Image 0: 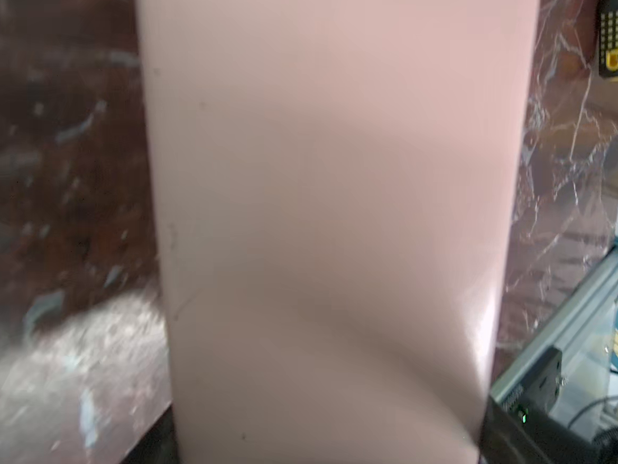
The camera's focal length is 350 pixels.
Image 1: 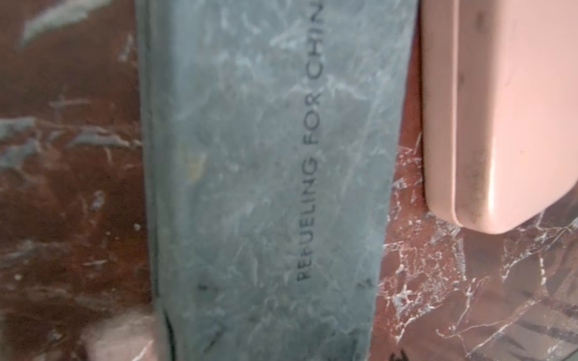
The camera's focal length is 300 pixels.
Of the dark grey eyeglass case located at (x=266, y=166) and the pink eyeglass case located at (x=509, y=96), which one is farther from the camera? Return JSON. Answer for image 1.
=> {"result": "pink eyeglass case"}
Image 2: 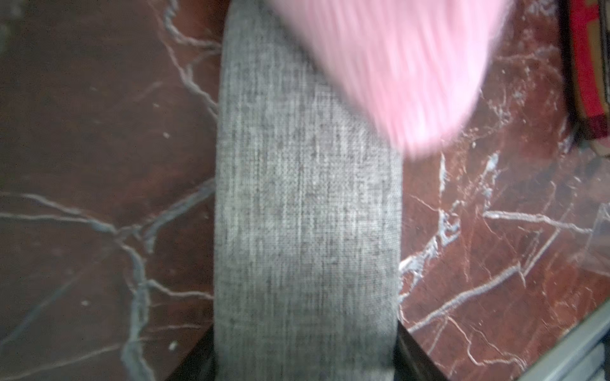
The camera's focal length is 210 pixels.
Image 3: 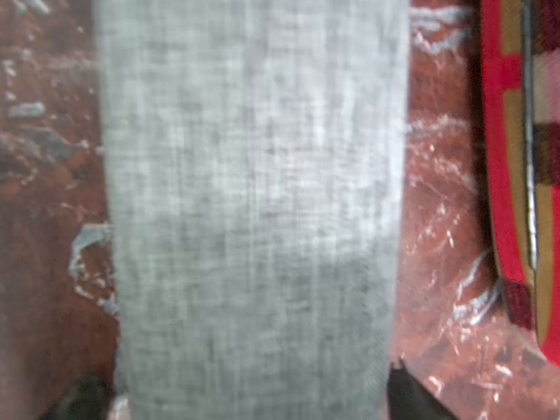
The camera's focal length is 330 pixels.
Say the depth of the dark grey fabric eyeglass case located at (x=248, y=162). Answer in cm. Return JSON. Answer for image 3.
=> {"result_cm": 6}
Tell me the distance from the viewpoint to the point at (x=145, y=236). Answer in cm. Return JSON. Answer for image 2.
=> {"result_cm": 8}
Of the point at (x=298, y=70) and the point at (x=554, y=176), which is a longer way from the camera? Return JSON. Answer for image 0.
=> {"result": "point at (x=554, y=176)"}
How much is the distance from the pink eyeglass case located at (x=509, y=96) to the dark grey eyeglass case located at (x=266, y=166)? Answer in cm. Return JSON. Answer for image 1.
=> {"result_cm": 10}
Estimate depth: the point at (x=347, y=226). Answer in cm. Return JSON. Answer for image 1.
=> {"result_cm": 9}
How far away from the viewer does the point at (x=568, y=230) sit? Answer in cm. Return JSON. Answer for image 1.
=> {"result_cm": 25}
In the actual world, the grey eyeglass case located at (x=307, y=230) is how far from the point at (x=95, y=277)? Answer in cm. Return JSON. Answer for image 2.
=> {"result_cm": 9}
